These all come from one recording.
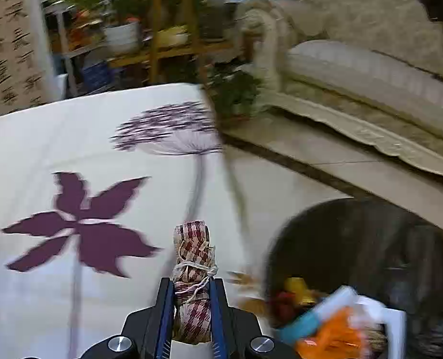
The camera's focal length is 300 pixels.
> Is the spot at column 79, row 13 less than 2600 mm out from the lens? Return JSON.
{"result": true}
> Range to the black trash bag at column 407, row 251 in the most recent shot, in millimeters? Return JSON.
{"result_mm": 313}
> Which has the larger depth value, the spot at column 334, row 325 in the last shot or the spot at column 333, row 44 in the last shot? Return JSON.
{"result": "spot at column 333, row 44 in the last shot"}
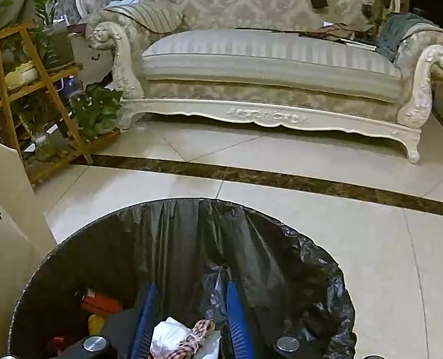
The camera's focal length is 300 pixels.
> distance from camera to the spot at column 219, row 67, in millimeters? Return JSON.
{"result_mm": 1298}
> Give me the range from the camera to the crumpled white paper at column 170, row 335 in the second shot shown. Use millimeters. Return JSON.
{"result_mm": 222}
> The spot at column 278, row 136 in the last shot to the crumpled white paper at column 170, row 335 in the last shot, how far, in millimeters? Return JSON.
{"result_mm": 1367}
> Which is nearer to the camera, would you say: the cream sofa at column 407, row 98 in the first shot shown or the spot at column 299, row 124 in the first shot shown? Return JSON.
{"result": "cream sofa at column 407, row 98 in the first shot shown"}
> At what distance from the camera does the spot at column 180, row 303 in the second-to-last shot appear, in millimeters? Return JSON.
{"result_mm": 107}
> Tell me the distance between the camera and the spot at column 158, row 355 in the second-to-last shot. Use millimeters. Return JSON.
{"result_mm": 71}
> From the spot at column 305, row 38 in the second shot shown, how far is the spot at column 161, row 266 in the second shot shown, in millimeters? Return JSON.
{"result_mm": 1338}
